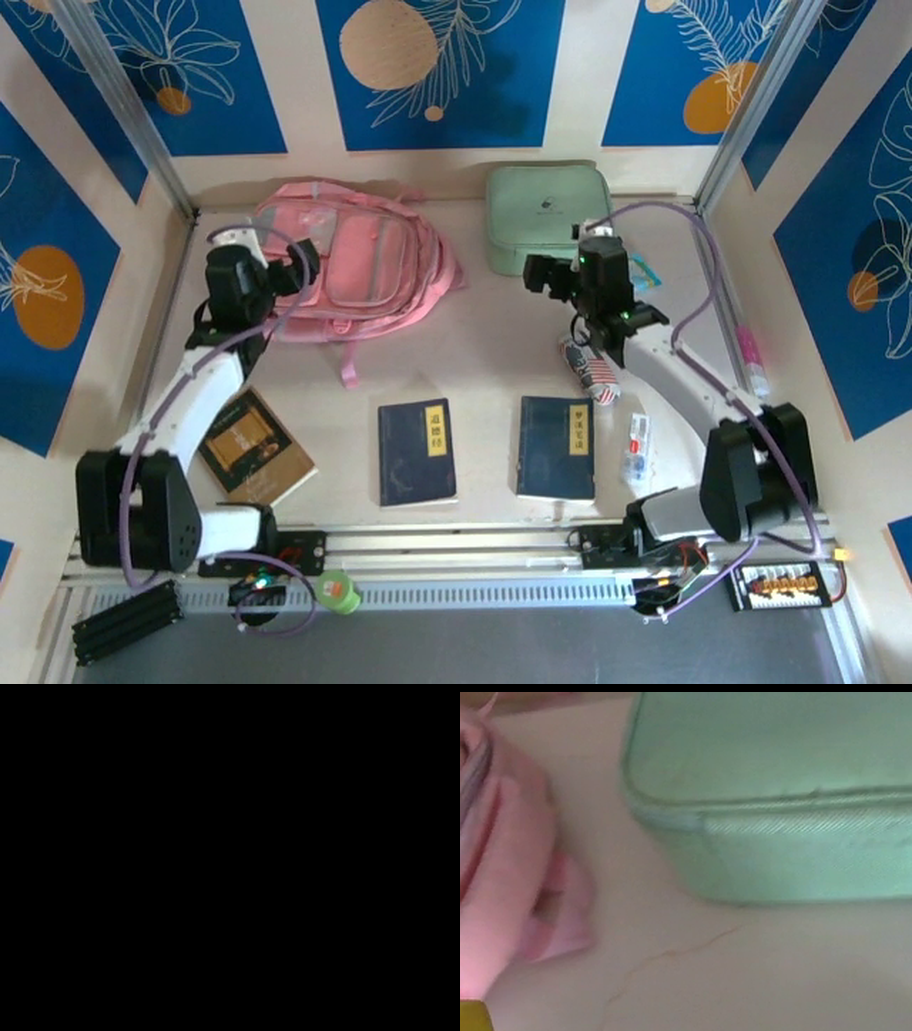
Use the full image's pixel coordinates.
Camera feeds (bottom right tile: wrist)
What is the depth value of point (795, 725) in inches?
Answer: 10.7 inches.
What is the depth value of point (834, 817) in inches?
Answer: 9.6 inches.
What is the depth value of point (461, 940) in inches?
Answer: 12.4 inches.
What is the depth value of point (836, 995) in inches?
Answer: 11.2 inches.
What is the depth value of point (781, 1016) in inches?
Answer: 11.4 inches.
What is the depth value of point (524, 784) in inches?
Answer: 14.8 inches.
